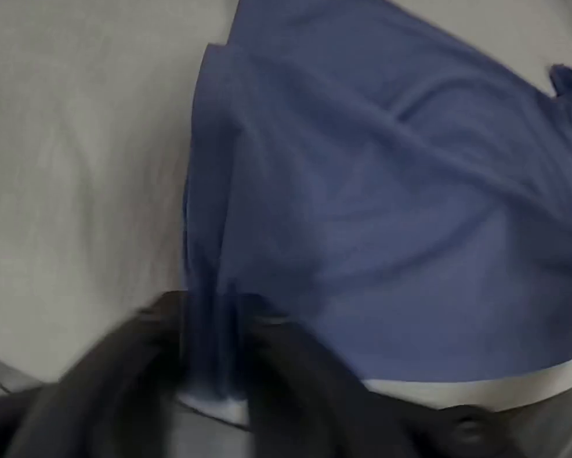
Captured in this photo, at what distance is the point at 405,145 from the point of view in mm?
216

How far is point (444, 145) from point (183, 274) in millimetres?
206

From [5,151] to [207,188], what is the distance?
0.11 meters

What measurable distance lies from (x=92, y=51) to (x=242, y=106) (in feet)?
0.32

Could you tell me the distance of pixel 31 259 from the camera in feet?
0.42

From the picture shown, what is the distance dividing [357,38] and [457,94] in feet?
0.34

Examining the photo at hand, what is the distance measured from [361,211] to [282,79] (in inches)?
3.73

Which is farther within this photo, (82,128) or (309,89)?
(309,89)

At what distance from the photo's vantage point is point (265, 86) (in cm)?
18.6

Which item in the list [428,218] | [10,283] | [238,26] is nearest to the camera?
[10,283]

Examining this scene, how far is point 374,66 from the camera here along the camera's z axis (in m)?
0.23

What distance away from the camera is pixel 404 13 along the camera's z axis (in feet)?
0.84

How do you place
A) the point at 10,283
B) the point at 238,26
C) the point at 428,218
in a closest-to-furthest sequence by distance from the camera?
the point at 10,283 < the point at 238,26 < the point at 428,218

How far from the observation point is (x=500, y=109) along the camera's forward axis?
27.2 centimetres

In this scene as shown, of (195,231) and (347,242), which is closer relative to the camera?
(195,231)

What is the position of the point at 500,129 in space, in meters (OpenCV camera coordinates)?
(0.205, -0.077, 0.264)

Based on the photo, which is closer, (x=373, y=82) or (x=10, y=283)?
(x=10, y=283)

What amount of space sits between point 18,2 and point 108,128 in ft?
0.43

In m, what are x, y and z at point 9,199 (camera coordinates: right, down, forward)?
(-0.135, -0.007, 0.124)

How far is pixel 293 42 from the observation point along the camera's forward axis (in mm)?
202

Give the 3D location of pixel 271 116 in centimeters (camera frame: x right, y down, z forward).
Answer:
(-0.8, -6.4, 18.4)

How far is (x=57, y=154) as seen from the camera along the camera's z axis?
0.14 metres

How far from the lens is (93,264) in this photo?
0.14 meters
